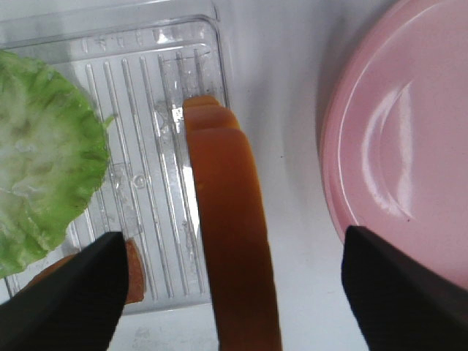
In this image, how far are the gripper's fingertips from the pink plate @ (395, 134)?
153 millimetres.
